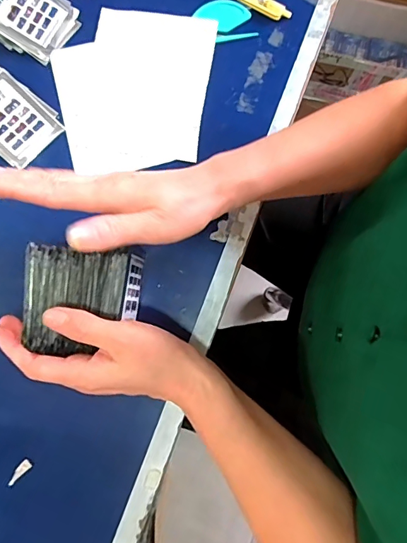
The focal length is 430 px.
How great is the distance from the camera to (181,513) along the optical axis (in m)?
1.136

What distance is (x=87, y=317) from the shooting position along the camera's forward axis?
334 millimetres

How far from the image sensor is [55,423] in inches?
16.19

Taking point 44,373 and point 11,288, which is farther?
point 11,288

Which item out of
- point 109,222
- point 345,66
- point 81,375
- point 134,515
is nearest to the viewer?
point 109,222

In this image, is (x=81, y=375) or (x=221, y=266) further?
(x=221, y=266)

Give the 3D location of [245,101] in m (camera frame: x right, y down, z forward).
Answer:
(0.044, -0.175, 0.422)

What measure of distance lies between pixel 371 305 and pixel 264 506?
0.554 ft

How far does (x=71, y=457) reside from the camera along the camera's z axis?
0.411 meters

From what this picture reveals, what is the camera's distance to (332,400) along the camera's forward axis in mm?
355

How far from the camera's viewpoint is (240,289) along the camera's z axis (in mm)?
1152

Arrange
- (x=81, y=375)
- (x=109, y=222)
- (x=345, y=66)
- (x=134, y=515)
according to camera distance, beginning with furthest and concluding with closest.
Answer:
1. (x=345, y=66)
2. (x=134, y=515)
3. (x=81, y=375)
4. (x=109, y=222)

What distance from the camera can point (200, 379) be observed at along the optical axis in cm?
34.6

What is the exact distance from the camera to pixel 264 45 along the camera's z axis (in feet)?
1.393

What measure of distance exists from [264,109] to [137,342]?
26.1 centimetres

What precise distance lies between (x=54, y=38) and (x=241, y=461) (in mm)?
430

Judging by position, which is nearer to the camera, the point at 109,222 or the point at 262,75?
the point at 109,222

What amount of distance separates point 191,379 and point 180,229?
11.5 centimetres

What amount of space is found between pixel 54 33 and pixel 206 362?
360 millimetres

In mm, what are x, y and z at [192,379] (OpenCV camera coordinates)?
(-7, 79, 344)

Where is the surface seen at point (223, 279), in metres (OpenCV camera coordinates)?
(0.019, 0.005, 0.412)

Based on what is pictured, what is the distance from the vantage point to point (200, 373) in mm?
346

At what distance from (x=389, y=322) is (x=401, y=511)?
10.2cm
